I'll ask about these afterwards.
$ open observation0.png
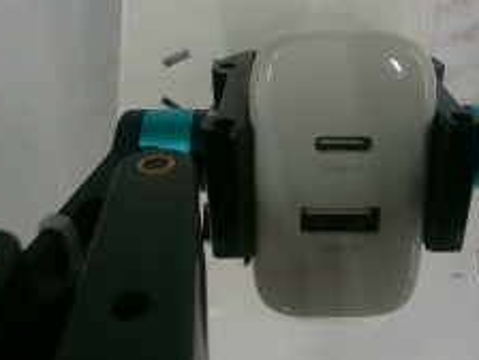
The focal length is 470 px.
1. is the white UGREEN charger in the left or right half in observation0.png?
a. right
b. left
a. right
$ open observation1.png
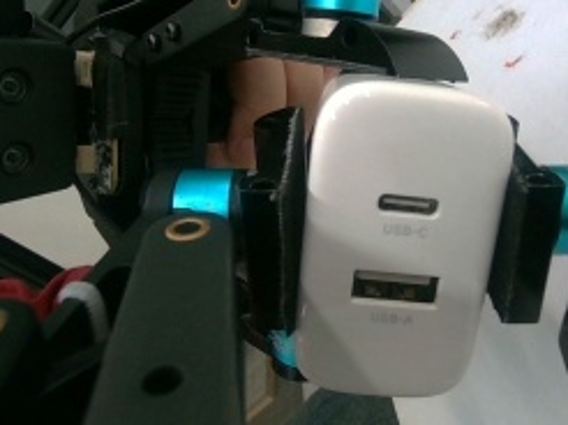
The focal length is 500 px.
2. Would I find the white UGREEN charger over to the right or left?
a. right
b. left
a. right
